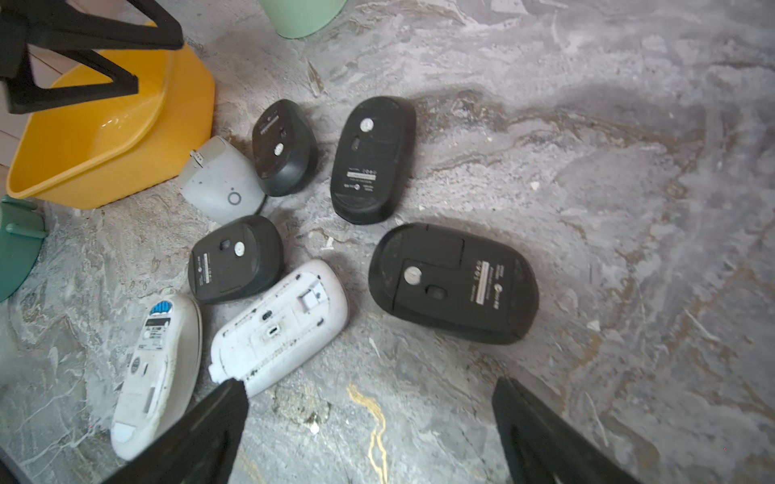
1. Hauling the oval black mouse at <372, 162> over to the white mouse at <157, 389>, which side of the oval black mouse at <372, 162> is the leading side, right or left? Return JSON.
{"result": "left"}
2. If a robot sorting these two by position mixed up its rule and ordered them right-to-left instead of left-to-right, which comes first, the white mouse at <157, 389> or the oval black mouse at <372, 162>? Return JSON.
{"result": "the oval black mouse"}
